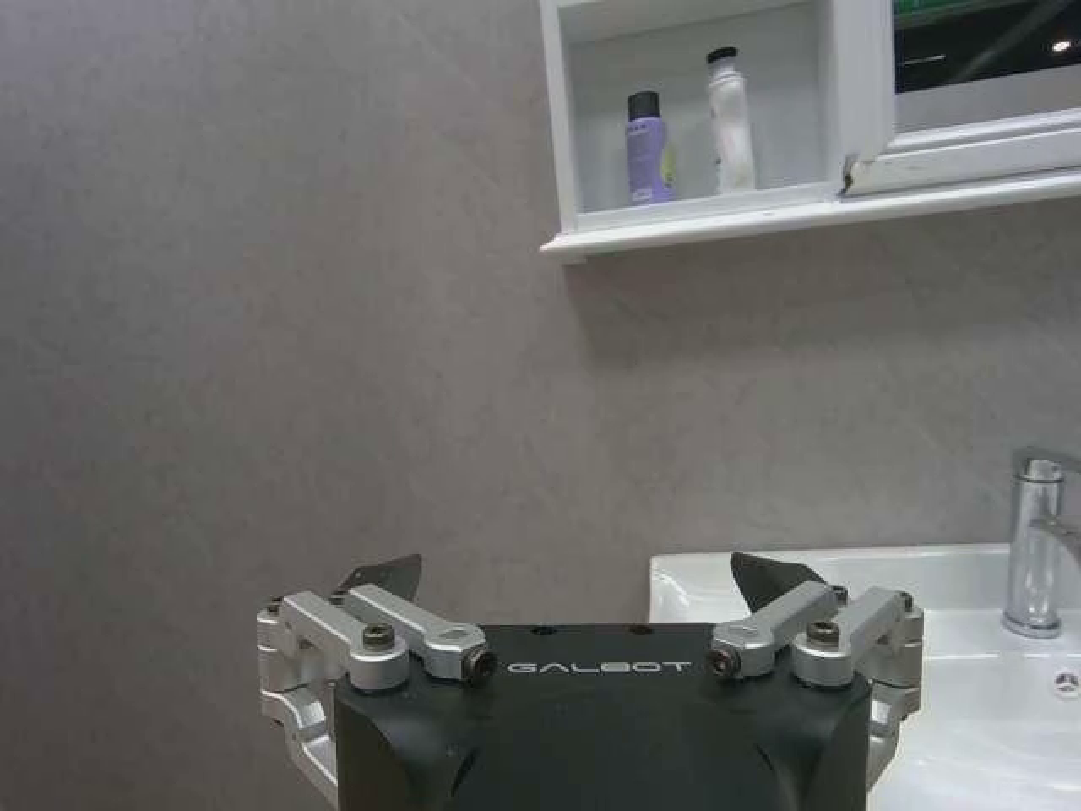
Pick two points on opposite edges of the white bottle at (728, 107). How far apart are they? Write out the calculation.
Real size ~ 14.7 cm
Edge pixels: (722, 48), (738, 191)
Apparent size = sqrt((738 - 722)**2 + (191 - 48)**2) = 144 px
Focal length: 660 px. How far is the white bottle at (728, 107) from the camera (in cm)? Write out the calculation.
Distance = focal length * real size / apparent size = 660 * 14.7 / 144 = 67.4 cm
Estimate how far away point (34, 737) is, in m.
1.037
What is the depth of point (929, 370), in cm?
73.1
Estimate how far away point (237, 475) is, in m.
0.916
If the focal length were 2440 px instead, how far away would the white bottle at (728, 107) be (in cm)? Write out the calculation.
Distance = focal length * real size / apparent size = 2440 * 14.7 / 144 = 249.1 cm
